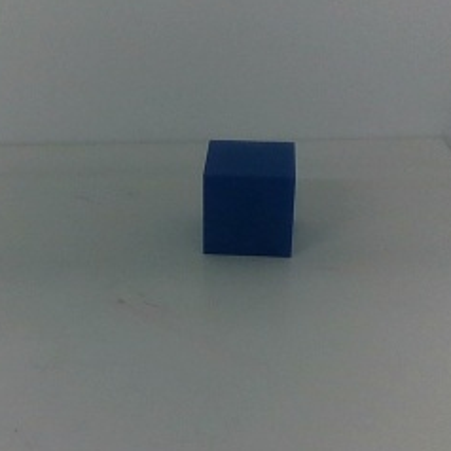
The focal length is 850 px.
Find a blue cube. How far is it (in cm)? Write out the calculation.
Position in the image: (249, 165)
Endpoints: (246, 255), (250, 143)
Size in the image = √((250 - 246)² + (255 - 143)²) = 112 px
Physical size ≈ 6.6 cm
Distance = focal length × physical size / size in the image = 850 × 6.6 / 112 = 50.1 cm
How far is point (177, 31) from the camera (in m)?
0.613
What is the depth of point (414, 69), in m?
0.622
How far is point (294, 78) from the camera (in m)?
0.627
